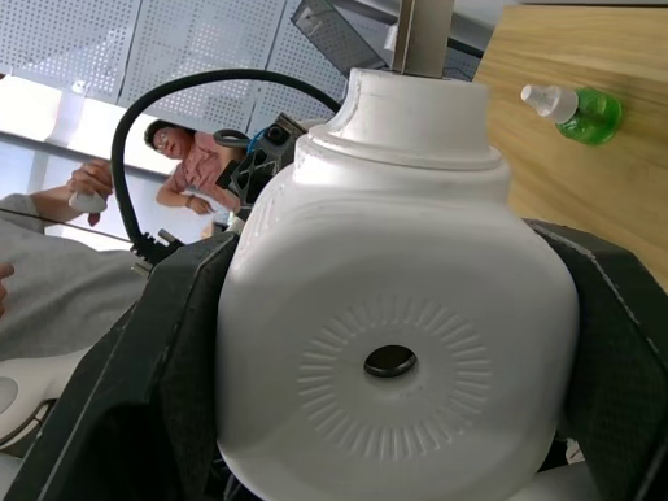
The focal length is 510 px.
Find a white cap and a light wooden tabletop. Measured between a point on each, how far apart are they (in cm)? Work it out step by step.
White cap: pixel (549, 100), depth: about 40.8 cm
Light wooden tabletop: pixel (662, 178), depth: about 35.7 cm
Gap in the image plane: about 8.7 cm
Depth gap = 40.8 - 35.7 = 5.1 cm
Straight-line distance = sqrt(gap in the image plane^2 + depth gap^2) = sqrt(8.7^2 + 5.1^2) = 10.1 cm
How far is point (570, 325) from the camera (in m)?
0.075
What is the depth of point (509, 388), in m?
0.076
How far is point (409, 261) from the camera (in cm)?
7.1
